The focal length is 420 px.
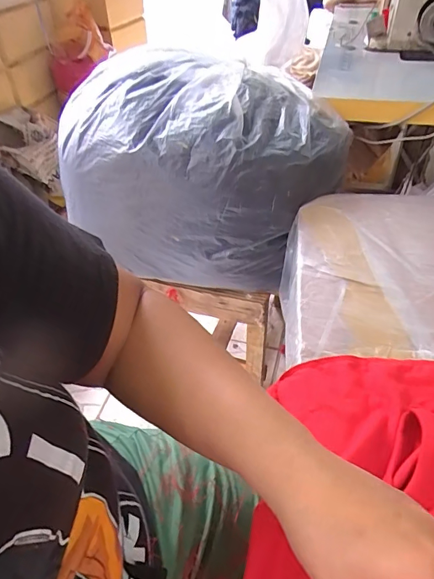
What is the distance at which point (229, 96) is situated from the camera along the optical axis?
2.131ft

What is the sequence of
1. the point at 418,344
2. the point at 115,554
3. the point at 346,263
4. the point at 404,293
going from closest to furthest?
the point at 115,554 < the point at 418,344 < the point at 404,293 < the point at 346,263

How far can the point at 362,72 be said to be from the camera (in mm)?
907

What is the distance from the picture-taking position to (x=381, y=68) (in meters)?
0.88

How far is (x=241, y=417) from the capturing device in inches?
10.13

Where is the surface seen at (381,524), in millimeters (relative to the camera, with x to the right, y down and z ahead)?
(80, 114, 204)

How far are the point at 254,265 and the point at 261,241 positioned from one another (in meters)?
0.05

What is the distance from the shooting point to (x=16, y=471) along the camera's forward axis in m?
0.19

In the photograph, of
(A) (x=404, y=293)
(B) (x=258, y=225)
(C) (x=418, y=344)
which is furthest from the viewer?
(B) (x=258, y=225)

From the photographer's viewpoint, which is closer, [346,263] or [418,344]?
[418,344]

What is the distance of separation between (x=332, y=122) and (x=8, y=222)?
0.60 meters

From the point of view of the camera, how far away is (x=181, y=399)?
27.8 cm

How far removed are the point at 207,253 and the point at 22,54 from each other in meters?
1.19

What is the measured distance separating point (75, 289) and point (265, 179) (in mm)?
457

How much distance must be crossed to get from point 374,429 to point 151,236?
498 mm

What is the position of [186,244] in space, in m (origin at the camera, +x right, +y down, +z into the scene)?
(-0.051, -0.077, 0.716)

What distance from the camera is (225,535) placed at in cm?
44.7

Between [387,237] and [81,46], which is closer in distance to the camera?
[387,237]

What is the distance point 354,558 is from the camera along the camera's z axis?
20.0cm

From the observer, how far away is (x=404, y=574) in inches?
7.49

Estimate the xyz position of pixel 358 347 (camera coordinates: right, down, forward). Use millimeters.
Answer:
(150, 61, 446)

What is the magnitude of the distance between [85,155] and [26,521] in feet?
2.03

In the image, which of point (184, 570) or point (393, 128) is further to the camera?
point (393, 128)
